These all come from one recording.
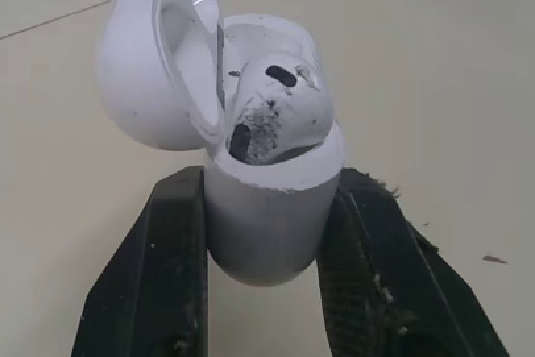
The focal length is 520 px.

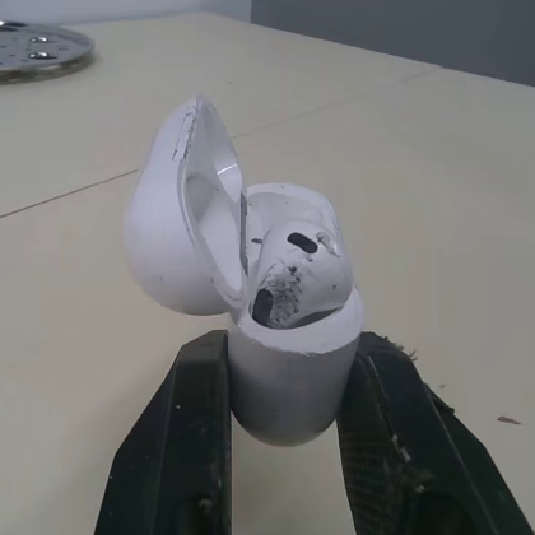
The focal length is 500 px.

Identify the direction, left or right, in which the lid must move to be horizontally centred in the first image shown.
right
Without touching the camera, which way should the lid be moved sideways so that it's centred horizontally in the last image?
right
